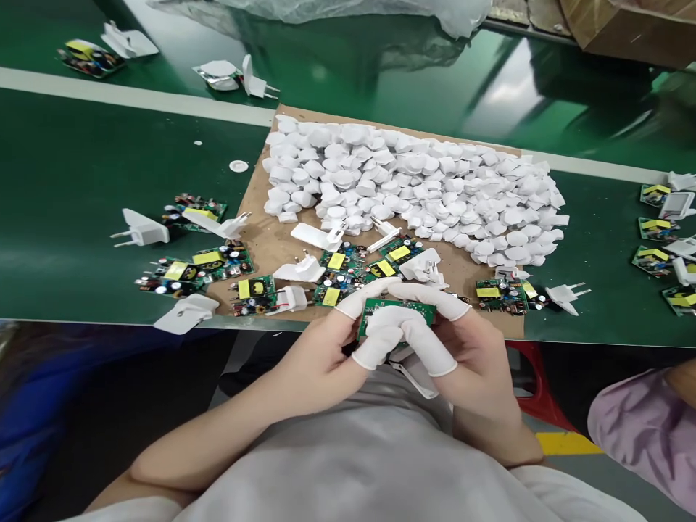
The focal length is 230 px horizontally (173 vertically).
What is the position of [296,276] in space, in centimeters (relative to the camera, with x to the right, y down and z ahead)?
(-5.1, 2.1, 23.9)

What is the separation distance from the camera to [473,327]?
5.49 inches

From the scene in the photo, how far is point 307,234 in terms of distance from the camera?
0.250m

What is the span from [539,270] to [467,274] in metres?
0.113

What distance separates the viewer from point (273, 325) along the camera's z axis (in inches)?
10.43

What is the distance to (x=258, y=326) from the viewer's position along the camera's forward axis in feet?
0.872

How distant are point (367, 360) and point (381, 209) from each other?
20.9 centimetres

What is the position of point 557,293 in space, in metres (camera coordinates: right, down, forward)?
(0.263, 0.054, 0.253)

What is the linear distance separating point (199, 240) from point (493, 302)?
36.7 centimetres

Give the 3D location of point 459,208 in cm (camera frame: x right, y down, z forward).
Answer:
(13.0, -8.2, 24.9)

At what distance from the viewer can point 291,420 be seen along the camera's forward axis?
0.801 ft

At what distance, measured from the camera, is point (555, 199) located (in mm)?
241

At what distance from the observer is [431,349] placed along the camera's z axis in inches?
5.67

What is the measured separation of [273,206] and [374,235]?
0.124m

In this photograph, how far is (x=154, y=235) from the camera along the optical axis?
267mm

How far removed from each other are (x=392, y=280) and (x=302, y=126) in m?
0.272

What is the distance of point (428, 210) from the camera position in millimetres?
264

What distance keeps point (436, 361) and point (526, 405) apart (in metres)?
0.856
